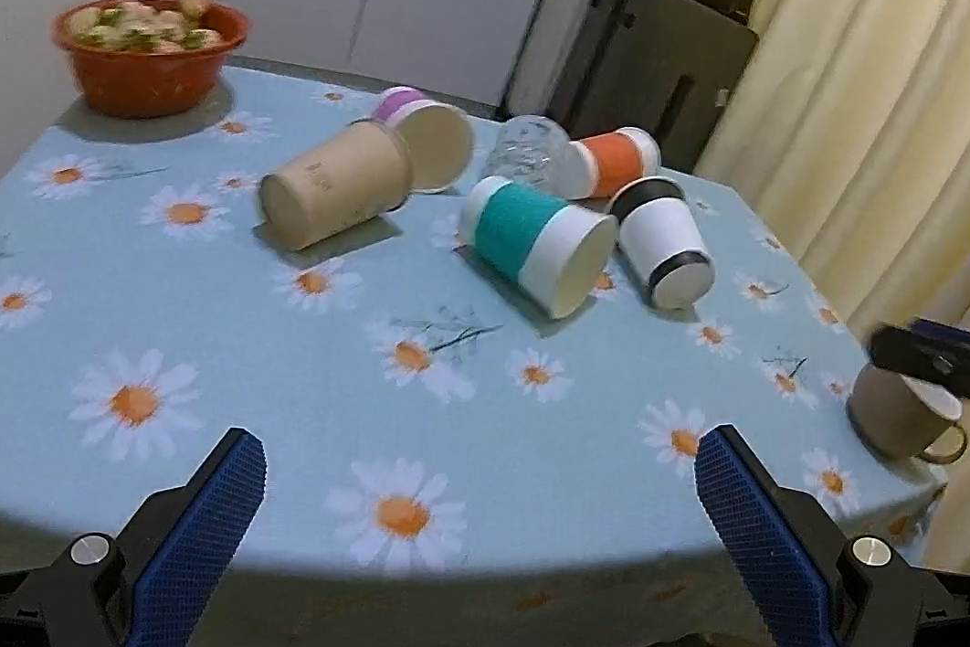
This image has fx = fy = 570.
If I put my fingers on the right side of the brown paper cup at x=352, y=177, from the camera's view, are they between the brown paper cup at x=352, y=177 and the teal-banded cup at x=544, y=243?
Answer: yes
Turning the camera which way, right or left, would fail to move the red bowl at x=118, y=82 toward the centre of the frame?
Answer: right
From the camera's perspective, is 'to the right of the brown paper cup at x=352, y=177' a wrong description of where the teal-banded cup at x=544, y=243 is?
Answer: no
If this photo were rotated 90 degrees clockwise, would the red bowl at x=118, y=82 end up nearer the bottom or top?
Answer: top
